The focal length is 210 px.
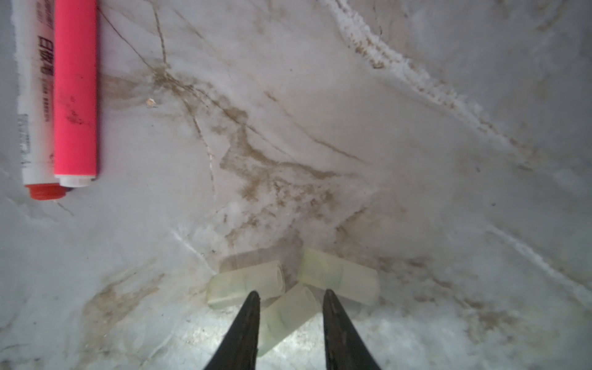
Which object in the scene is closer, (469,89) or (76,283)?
(469,89)

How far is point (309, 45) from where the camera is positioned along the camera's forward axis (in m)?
0.105

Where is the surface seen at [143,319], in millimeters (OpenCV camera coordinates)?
(-83, 72, 117)

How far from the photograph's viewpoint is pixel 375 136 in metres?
0.102

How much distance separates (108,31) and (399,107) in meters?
0.161

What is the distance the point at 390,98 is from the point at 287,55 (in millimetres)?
55

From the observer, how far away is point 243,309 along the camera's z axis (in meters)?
0.080

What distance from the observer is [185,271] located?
0.374 feet

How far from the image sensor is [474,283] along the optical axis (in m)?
0.099

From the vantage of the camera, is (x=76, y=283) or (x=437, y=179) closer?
(x=437, y=179)

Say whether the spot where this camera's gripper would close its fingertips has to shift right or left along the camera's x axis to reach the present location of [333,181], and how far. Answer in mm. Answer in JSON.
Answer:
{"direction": "right", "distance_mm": 22}

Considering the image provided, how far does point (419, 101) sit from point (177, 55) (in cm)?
12.7

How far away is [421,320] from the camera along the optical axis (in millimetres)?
102

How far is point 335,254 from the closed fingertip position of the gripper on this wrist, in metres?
0.030

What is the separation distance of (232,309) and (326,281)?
0.174 ft

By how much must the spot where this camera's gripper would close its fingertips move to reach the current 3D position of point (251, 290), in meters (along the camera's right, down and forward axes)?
(-0.019, -0.001, 0.009)

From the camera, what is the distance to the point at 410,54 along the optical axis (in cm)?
10.0

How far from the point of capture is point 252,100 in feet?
0.357

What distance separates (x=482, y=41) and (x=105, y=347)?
0.249m

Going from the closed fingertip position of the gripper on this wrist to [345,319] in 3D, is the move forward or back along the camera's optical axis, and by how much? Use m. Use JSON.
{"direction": "back", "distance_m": 0.020}

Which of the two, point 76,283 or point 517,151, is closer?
point 517,151

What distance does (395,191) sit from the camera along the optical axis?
102 millimetres

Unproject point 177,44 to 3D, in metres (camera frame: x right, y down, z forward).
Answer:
(-0.062, -0.070, 0.112)

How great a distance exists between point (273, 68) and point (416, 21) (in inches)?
2.83

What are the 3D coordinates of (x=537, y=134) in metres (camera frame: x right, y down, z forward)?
(0.113, -0.021, 0.095)
